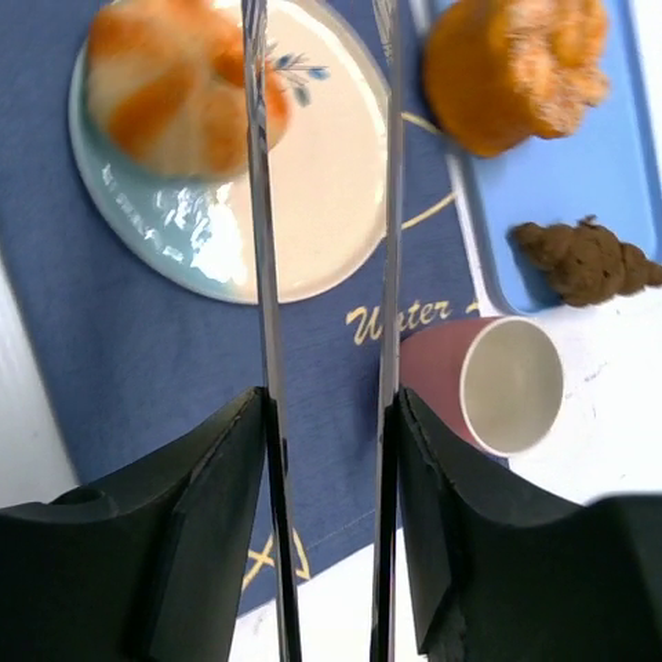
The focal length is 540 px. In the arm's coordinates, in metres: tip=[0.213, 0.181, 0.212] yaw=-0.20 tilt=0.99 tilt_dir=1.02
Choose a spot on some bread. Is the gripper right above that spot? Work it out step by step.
Bread: pixel (164, 58)
Where the gripper would land: (191, 369)
Offset right in the picture ≈ -0.025 m
Offset up in the picture ≈ 0.163 m
Picture right, in the arm's axes = (cos(yaw), sin(yaw)) = (cos(-0.20), sin(-0.20)) = (0.980, -0.199)
Picture up, in the arm's axes = (-sin(yaw), cos(yaw)) = (0.199, 0.980)
Move = offset right × picture right + offset up × picture up = -0.025 × (0.980, -0.199) + 0.163 × (0.199, 0.980) = (0.008, 0.165) m
Goal = tip + move = (0.213, 0.181) + (0.008, 0.165) = (0.221, 0.346) m
Distance to move = √(0.008² + 0.165²) = 0.165 m
Lined up (within 0.02 m)? 0.165 ≥ 0.02, so no
